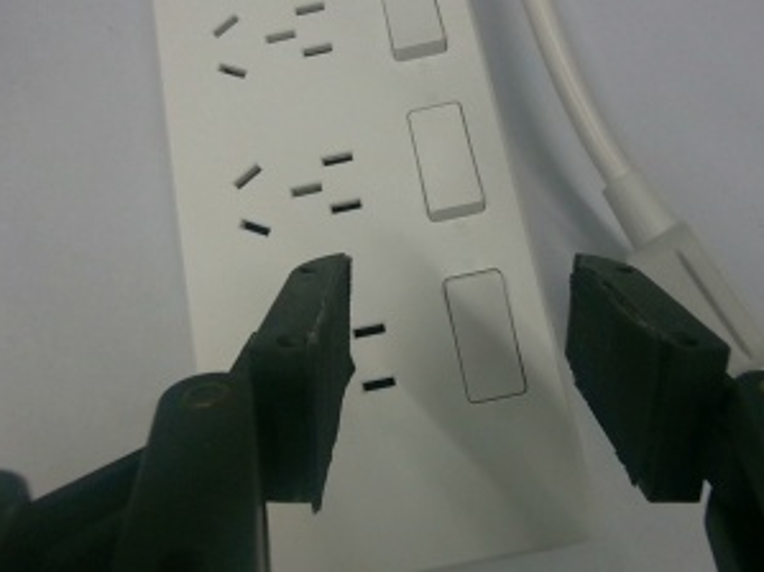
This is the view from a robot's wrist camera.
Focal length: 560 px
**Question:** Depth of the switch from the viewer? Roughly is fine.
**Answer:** That's 13 centimetres.

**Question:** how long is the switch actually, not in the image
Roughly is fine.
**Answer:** I'd say 3 centimetres.

